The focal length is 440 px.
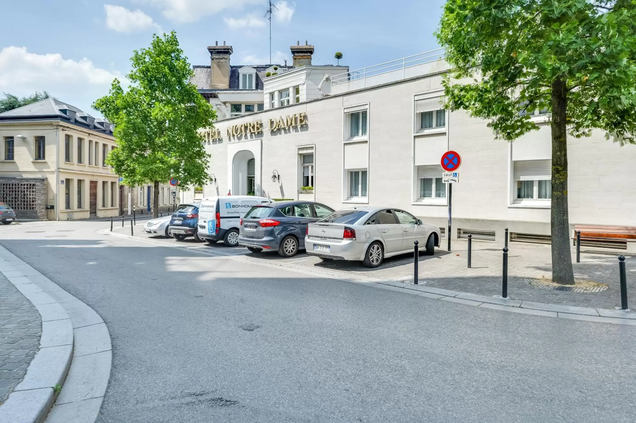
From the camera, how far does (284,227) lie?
12.9 m

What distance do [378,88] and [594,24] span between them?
13.9m

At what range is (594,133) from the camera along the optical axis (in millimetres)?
13945

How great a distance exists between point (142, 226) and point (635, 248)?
78.9 ft

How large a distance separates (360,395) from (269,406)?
31.2 inches

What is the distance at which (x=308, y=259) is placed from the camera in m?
12.5

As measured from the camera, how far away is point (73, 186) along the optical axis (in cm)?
3622

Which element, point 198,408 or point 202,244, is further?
point 202,244

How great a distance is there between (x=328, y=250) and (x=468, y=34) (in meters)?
5.55

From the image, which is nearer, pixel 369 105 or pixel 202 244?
pixel 202 244

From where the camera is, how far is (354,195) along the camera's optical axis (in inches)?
870

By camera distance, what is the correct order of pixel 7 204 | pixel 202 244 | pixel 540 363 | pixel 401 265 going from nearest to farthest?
pixel 540 363, pixel 401 265, pixel 202 244, pixel 7 204

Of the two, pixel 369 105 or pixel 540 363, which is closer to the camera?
pixel 540 363

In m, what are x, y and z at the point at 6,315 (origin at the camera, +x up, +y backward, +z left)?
(-1.44, -6.12, 4.32)

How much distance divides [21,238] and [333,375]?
19.9 meters

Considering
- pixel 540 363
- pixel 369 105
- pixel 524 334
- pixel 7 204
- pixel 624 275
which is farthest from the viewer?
pixel 7 204

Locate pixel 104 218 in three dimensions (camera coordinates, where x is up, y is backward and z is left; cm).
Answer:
(-61, -3909, 1895)

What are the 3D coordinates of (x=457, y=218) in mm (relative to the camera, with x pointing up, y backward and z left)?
(-285, -17203, -5435)

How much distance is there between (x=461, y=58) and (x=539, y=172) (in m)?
8.06

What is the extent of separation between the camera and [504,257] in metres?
7.61

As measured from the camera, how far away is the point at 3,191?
1344 inches

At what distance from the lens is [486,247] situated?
14.9 metres

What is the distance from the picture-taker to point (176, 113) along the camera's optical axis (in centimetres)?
2250
